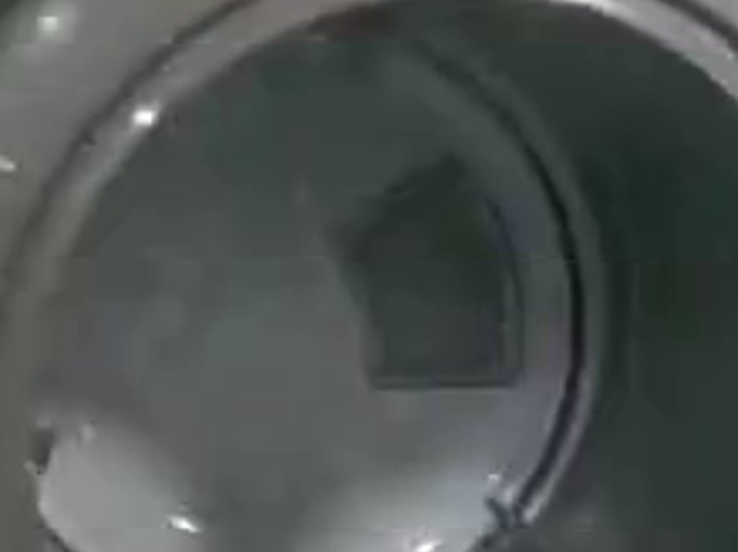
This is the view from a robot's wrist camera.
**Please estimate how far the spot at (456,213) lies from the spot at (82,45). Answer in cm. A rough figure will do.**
About 9 centimetres.

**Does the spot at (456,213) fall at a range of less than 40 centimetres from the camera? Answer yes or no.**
Yes.

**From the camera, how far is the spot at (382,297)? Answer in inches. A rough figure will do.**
About 10 inches.

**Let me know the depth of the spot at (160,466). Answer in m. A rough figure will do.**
About 0.24 metres.

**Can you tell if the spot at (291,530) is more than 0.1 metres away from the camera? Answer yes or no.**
Yes.

